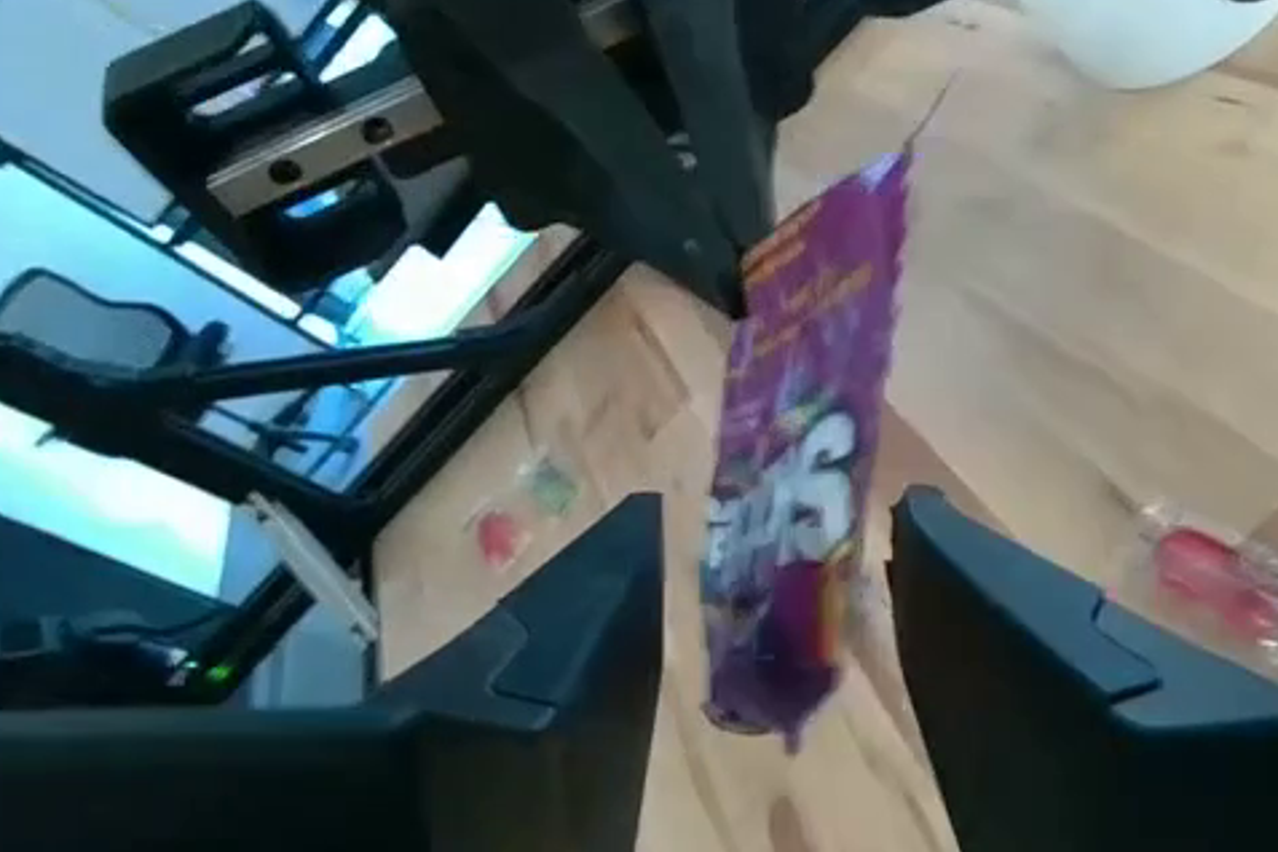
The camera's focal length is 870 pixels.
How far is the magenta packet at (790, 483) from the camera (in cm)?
10.4
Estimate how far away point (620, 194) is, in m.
0.137
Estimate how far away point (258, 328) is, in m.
3.237
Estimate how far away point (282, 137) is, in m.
0.173
